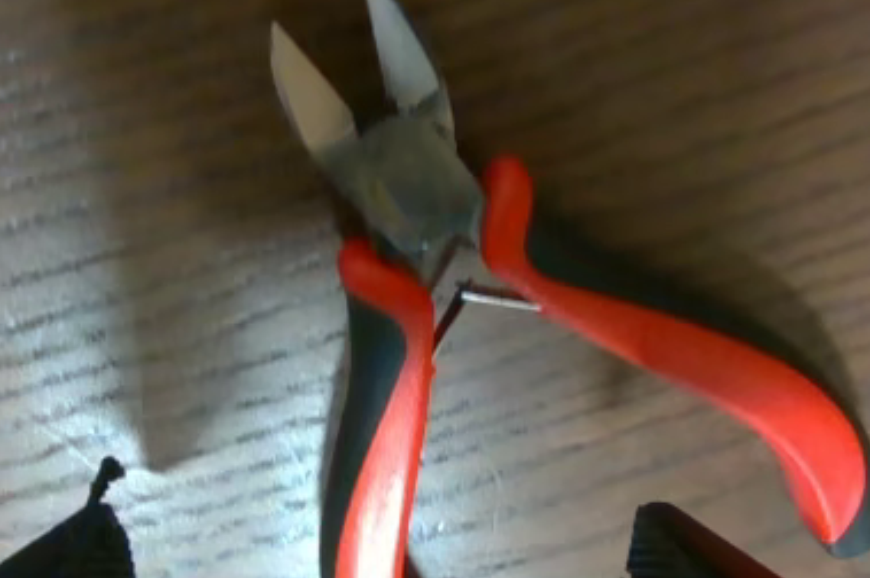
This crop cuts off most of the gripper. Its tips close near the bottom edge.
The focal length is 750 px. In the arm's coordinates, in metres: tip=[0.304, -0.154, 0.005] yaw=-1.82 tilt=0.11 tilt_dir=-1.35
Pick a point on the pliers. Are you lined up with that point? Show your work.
Pliers: pixel (393, 168)
Where the gripper would land: (369, 541)
Gap right in the image ≈ 0.003 m
Gap up in the image ≈ 0.050 m
Image right, in the arm's axes = (cos(yaw), sin(yaw)) = (cos(-1.82), sin(-1.82)) = (-0.247, -0.969)
Image up, in the arm's axes = (-sin(yaw), cos(yaw)) = (0.969, -0.247)
Move = gap right × image right + gap up × image up = 0.003 × (-0.247, -0.969) + 0.050 × (0.969, -0.247) = (0.048, -0.015) m
Target = tip + move = (0.304, -0.154) + (0.048, -0.015) = (0.352, -0.169) m
Length of the move = √(0.048² + (-0.015)²) = 0.050 m
Lined up (within 0.02 m)? 0.050 ≥ 0.02, so no
